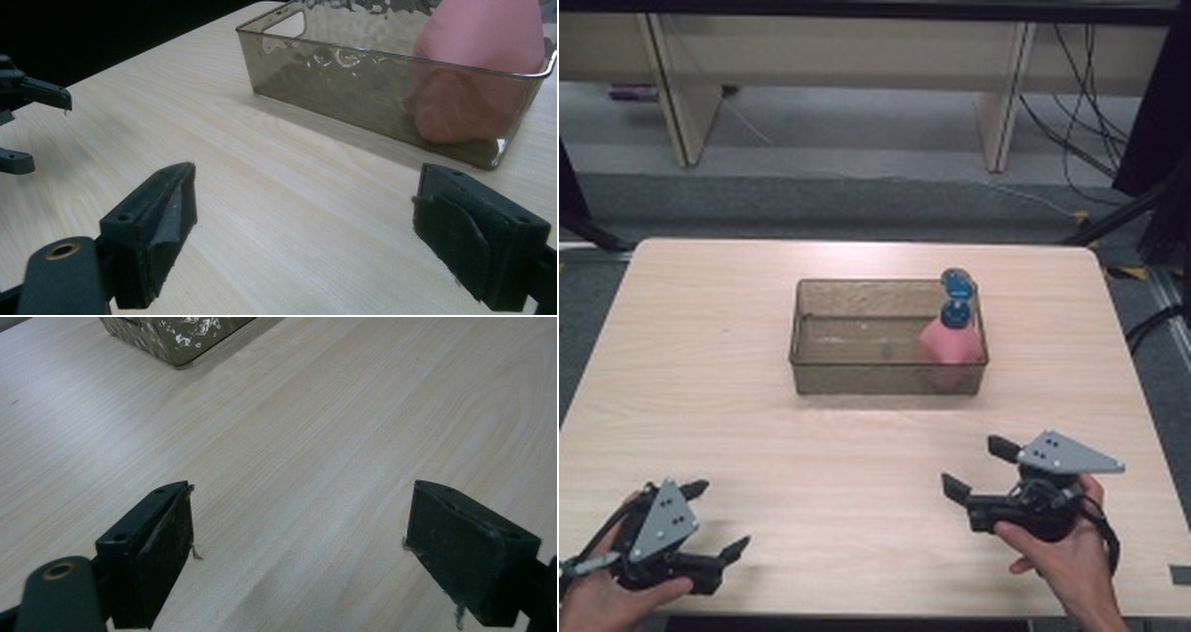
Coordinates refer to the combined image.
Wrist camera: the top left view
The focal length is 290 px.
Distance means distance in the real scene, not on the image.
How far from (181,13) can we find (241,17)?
44.8 cm

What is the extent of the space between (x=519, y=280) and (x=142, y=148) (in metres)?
0.313

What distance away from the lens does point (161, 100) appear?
37.8 centimetres

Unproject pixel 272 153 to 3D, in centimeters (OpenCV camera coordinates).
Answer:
(-0.5, -0.3, 26.3)

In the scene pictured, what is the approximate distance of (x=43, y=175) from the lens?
0.976 feet

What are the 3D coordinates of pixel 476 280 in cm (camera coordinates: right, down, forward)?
(5.0, 3.1, 7.1)

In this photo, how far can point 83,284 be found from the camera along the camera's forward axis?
5.2 cm

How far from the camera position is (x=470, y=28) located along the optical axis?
17.3 centimetres

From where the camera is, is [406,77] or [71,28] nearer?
[406,77]

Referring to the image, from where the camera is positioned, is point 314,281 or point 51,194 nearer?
point 314,281

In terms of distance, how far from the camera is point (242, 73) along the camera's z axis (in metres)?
0.394

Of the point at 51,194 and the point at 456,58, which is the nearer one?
the point at 456,58

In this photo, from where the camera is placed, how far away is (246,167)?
0.256 metres

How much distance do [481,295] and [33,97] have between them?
0.369 m

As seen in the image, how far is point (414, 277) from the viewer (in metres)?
0.166

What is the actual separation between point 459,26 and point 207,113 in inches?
9.95

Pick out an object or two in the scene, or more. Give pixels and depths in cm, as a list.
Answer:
- pink bottle [483,37]: 17.2 cm

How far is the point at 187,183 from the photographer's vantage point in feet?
0.293
